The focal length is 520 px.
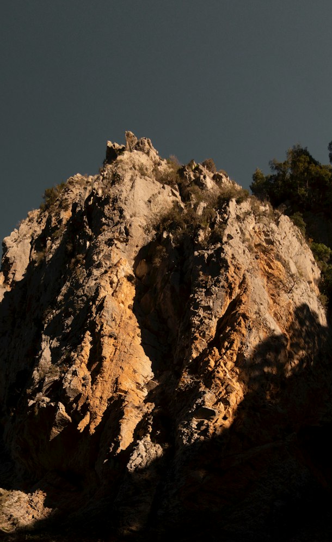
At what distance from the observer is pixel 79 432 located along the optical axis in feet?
56.4

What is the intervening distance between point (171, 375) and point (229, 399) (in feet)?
8.61

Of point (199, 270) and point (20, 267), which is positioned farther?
point (20, 267)

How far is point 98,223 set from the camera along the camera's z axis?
22685 mm

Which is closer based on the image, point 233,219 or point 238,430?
point 238,430

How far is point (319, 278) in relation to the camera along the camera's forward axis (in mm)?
21780

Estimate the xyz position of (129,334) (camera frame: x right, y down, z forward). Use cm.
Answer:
(-128, 223, 1848)

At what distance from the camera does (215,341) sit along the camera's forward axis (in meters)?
16.6

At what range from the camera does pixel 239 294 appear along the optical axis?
17.3 meters

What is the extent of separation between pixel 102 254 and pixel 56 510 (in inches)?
364

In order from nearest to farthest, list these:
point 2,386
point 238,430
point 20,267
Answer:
point 238,430, point 2,386, point 20,267

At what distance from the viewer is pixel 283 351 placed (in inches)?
653

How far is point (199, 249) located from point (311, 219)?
11183mm

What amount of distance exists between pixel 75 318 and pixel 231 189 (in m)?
8.94

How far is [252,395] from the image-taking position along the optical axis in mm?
15544

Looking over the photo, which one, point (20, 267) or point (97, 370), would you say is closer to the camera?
point (97, 370)

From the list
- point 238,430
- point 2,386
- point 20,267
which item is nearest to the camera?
point 238,430

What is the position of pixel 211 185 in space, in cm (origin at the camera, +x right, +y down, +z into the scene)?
(212, -394, 2374)

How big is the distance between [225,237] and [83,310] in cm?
588

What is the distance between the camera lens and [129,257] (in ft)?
68.5

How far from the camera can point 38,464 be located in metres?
18.2

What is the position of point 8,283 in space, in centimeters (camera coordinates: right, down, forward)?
(-846, 67, 2819)

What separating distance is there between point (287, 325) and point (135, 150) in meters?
13.3
